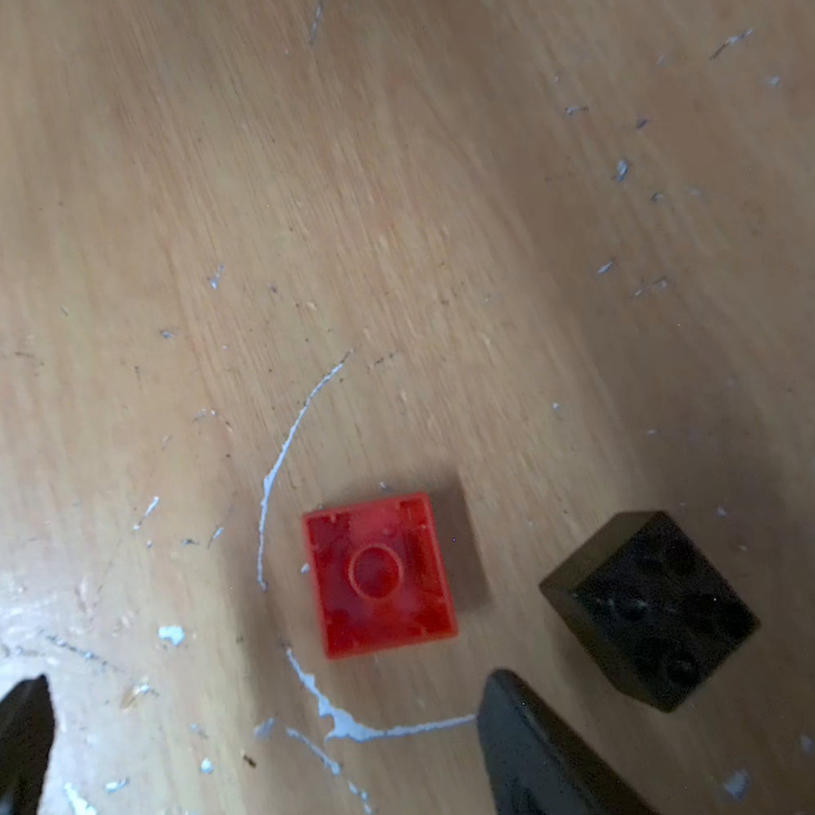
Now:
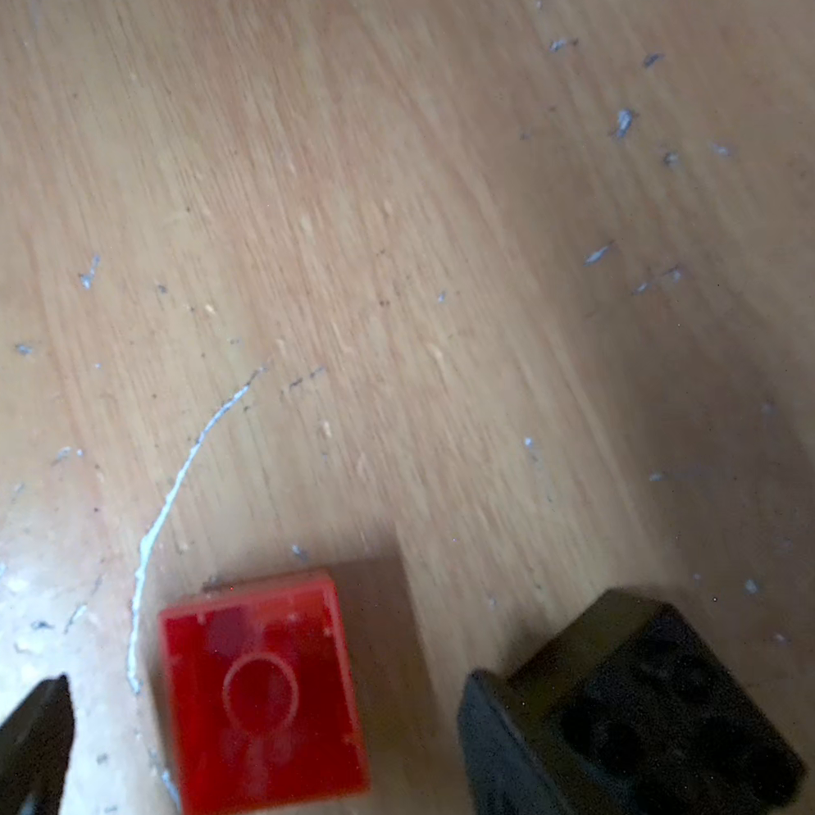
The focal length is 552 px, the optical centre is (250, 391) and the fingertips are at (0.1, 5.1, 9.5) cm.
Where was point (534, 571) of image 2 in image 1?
[562, 500]
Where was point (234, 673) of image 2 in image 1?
[357, 556]
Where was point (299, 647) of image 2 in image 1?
[403, 539]
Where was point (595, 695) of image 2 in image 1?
[612, 573]
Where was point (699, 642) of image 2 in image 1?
[685, 535]
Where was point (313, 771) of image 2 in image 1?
[415, 623]
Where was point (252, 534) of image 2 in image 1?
[349, 473]
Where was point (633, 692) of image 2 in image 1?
[637, 572]
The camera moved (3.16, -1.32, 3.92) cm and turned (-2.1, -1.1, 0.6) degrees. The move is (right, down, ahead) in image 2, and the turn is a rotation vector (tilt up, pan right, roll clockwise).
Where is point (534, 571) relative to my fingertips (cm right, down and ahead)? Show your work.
In image 1: (562, 500)
Lens distortion: small
Corrected for the turn = (562, 500) rotated by (2.1, 1.1, -0.6) degrees = (575, 477)
Disparity in y = 477 - 571 = -94 px
Pixels from centre = 477 - 391 = 86 px
Depth = (focal length * move down - pixels from centre * move ahead) / disparity = (552 * (-1.32) - 86 * 3.92) / (-94) = (-728.64 - 337.12) / (-94) = -1065.76 / (-94) = 11.3 cm
Right of the camera ≈ 5.7 cm
Down from the camera ≈ 3.5 cm
Offset = (right, down, depth) - fingertips = (5.7, 3.5, 11.3) - (0.1, 5.1, 9.5) = (5.6, -1.6, 1.8) cm
Would closing now pinch that exact spot? no
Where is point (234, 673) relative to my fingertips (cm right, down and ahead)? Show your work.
In image 1: (357, 556)
Lens distortion: small
Corrected for the turn = (357, 556) rotated by (2.1, 1.1, -0.6) degrees = (369, 534)
Disparity in y = 534 - 673 = -139 px
Pixels from centre = 534 - 391 = 143 px
Depth = (focal length * move down - pixels from centre * move ahead) / disparity = (552 * (-1.32) - 143 * 3.92) / (-139) = (-728.64 - 560.56) / (-139) = -1289.2 / (-139) = 9.3 cm
Right of the camera ≈ -0.3 cm
Down from the camera ≈ 4.4 cm
Offset = (right, down, depth) - fingertips = (-0.3, 4.4, 9.3) - (0.1, 5.1, 9.5) = (-0.4, -0.7, -0.2) cm
Would closing now pinch that exact spot? yes
